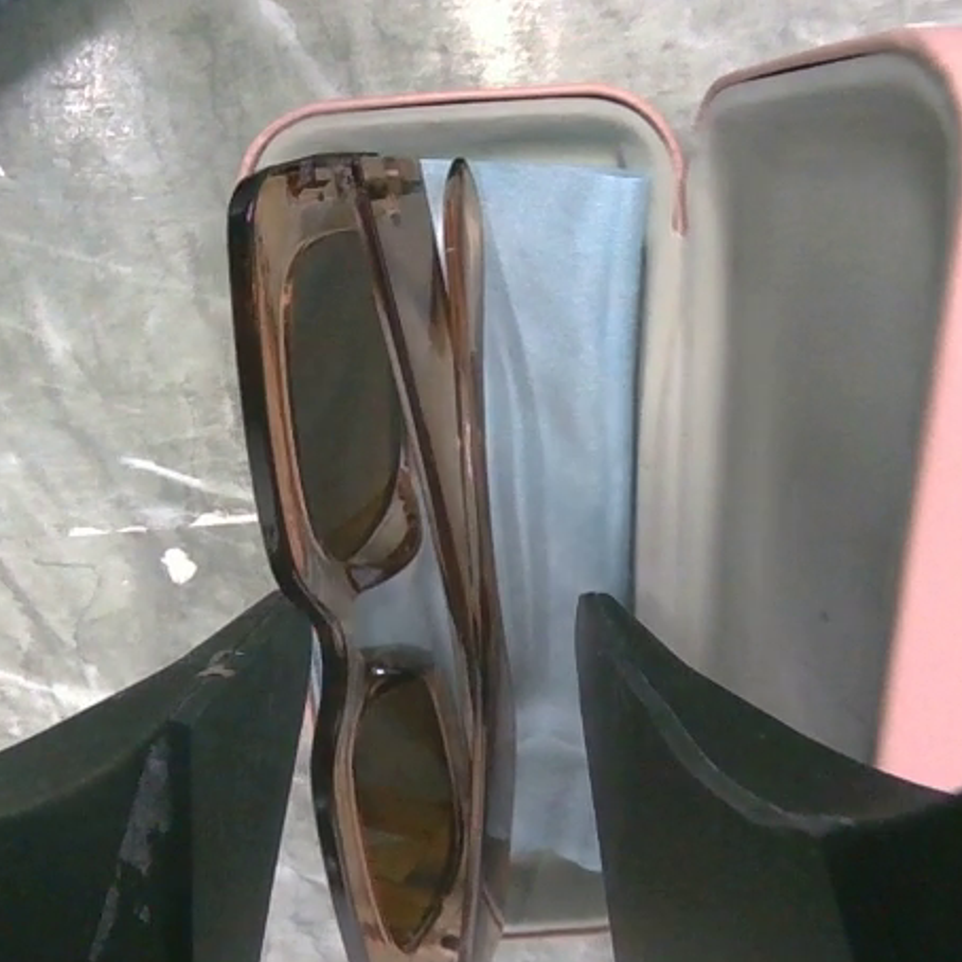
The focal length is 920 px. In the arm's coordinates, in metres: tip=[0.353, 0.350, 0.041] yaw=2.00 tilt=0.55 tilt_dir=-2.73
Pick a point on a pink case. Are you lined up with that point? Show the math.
Pink case: at (912, 323)
Where the gripper would land: (434, 609)
Offset right in the image ≈ 0.047 m
Offset up in the image ≈ 0.052 m
Image right, in the arm's axes = (cos(yaw), sin(yaw)) = (cos(2.00), sin(2.00)) = (-0.416, 0.909)
Image up, in the arm's axes = (-sin(yaw), cos(yaw)) = (-0.909, -0.416)
Move = offset right × image right + offset up × image up = 0.047 × (-0.416, 0.909) + 0.052 × (-0.909, -0.416) = (-0.067, 0.021) m
Goal = tip + move = (0.353, 0.350) + (-0.067, 0.021) = (0.286, 0.371) m
Distance to move = √((-0.067)² + 0.021²) = 0.070 m
Lined up (within 0.02 m)? 0.070 ≥ 0.02, so no
